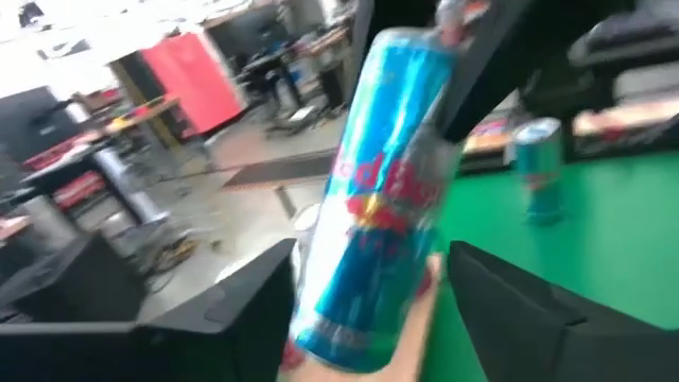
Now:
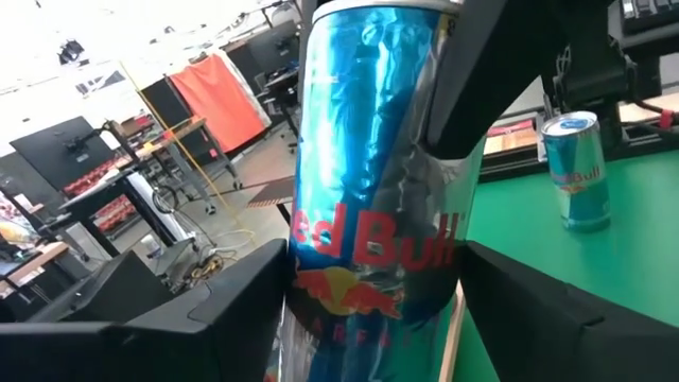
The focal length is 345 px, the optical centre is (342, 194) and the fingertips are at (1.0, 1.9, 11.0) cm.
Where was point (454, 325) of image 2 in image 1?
[432, 300]
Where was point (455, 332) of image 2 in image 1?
[430, 307]
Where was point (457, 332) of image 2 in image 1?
[432, 307]
